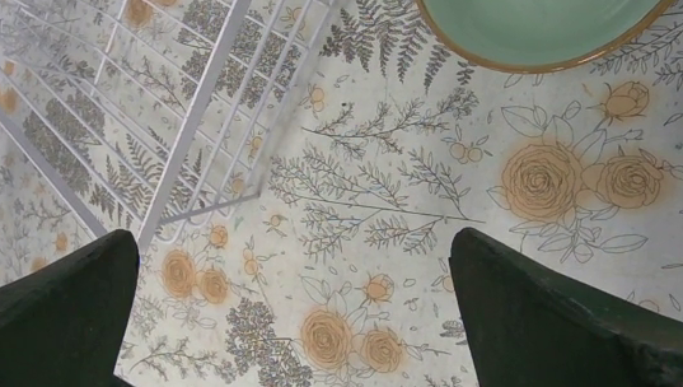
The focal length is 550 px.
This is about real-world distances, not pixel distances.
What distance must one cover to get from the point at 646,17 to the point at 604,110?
0.071m

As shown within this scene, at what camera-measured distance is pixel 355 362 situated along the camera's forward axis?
1.186ft

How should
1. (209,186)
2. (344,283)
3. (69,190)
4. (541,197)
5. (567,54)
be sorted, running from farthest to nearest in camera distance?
1. (69,190)
2. (209,186)
3. (344,283)
4. (541,197)
5. (567,54)

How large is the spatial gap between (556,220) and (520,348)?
0.671 feet

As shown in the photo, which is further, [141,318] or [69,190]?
[69,190]

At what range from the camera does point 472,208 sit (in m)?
0.320

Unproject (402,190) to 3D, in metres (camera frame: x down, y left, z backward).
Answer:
(-0.002, -0.037, -0.342)

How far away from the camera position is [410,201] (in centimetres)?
34.0

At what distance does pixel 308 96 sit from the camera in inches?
14.81

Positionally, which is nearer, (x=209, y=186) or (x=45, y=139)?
(x=209, y=186)

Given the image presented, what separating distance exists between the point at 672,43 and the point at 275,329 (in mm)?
293

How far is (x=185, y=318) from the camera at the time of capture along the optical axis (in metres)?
0.444

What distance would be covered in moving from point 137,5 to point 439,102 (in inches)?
11.76

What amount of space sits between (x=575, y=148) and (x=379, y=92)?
0.119m

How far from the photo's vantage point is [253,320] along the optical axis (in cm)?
40.6

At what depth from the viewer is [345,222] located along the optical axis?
36.4cm

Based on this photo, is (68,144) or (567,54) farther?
(68,144)

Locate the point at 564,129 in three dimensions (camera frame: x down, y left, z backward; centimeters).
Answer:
(-3.4, -11.5, -29.4)

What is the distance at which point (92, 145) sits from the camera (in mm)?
508

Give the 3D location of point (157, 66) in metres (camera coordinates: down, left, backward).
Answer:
(-0.109, 0.159, -0.458)

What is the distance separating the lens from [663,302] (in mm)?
274

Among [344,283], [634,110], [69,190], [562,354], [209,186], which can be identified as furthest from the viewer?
[69,190]
